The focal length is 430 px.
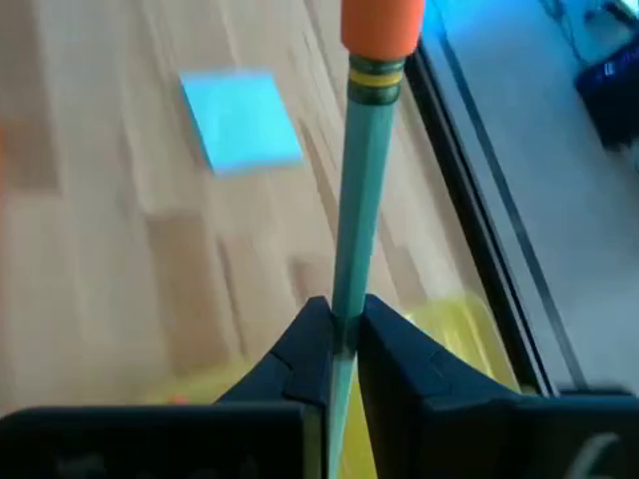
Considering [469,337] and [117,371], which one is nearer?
[117,371]

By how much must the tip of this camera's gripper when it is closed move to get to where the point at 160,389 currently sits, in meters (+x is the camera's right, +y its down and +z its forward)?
(-0.098, 0.067, 0.134)

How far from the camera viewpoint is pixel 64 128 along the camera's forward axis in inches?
10.44

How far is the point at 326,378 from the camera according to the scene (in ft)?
0.217

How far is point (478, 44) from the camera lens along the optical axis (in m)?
2.206

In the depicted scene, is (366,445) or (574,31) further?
(574,31)

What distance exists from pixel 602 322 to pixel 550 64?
4.803 ft

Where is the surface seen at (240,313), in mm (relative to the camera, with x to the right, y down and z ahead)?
(-52, 48, 280)

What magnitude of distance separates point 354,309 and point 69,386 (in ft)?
0.664

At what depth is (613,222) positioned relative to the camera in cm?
223.3

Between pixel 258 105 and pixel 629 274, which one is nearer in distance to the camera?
pixel 258 105

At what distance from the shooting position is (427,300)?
1.172 feet

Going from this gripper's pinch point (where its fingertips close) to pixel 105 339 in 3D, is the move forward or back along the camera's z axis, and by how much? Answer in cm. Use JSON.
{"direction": "forward", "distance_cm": 12.9}

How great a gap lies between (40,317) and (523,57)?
268.6 centimetres

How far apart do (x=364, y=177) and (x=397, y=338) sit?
30 millimetres

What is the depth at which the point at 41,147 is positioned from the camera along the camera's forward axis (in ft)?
0.838

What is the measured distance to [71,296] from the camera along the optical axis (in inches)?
9.35

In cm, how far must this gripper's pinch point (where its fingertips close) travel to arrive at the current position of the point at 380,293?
23.3

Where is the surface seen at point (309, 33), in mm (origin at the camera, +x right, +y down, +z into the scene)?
(-9, -189, 395)

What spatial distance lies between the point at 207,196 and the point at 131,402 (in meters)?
0.138

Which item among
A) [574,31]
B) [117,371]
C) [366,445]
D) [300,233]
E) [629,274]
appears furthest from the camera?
[574,31]

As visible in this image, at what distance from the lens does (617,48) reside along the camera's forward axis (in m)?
2.403

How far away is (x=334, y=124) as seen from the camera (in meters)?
0.373

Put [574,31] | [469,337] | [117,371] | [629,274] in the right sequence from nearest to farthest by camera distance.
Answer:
[117,371] → [469,337] → [629,274] → [574,31]

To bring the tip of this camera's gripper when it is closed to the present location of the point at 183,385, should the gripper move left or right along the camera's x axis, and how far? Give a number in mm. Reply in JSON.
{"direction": "left", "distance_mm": 87}

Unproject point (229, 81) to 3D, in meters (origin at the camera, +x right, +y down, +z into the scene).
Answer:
(-0.070, -0.122, 0.332)
